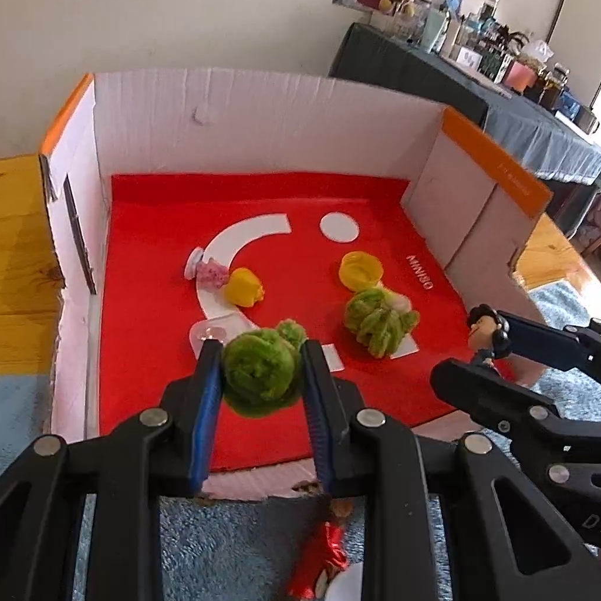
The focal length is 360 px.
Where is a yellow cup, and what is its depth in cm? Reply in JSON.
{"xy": [360, 269], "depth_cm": 24.6}
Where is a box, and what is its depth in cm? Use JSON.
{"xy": [470, 200], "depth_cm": 24.6}
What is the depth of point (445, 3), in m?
1.017
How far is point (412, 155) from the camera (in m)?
0.289
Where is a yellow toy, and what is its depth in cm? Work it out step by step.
Location: (242, 290)
Endpoints: (228, 281), (262, 296)
Apparent span = √((262 - 228)² + (296 - 281)²) = 37 px
Actual span ≈ 2.3 cm
Distance from the camera = focal length · actual span / apparent span = 360 · 2.3 / 37 = 22.4 cm
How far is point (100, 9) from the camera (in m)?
0.818
